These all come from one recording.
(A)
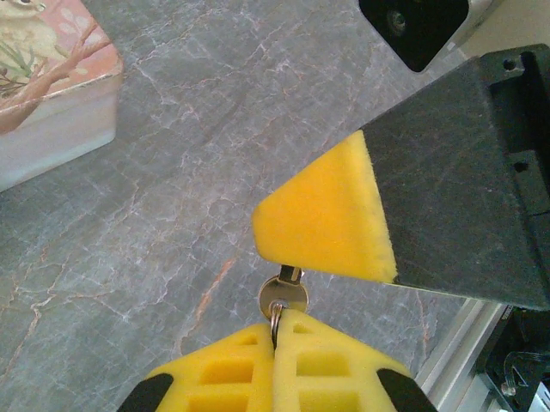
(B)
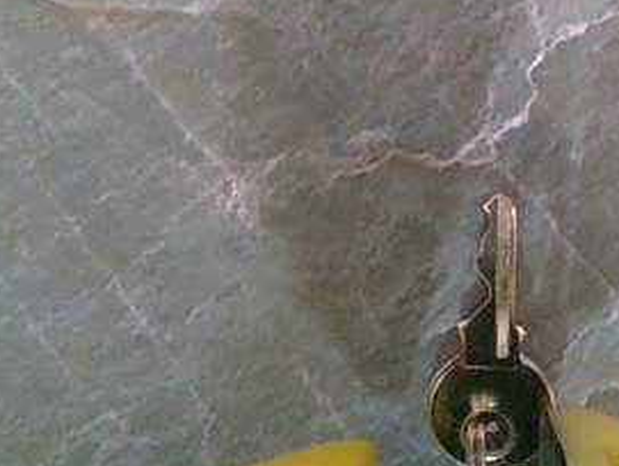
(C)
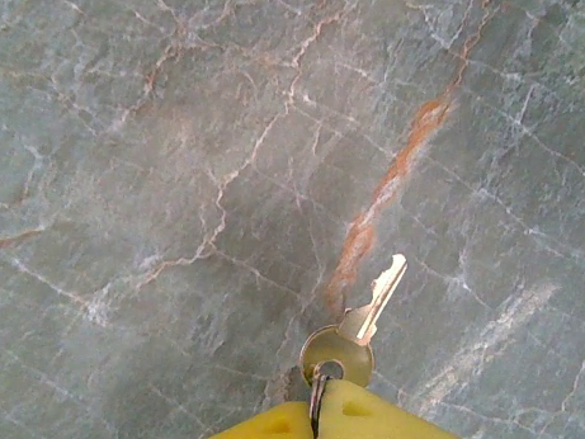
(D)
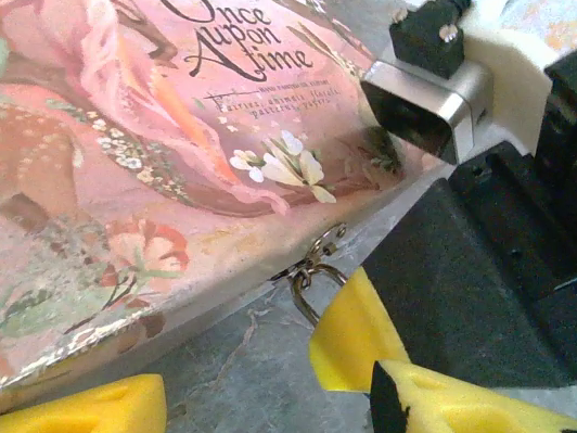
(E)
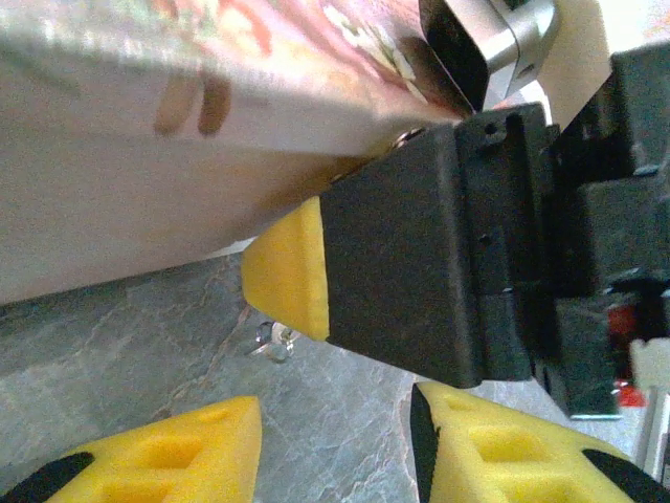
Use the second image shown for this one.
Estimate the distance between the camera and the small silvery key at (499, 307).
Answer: Approximately 99 mm.
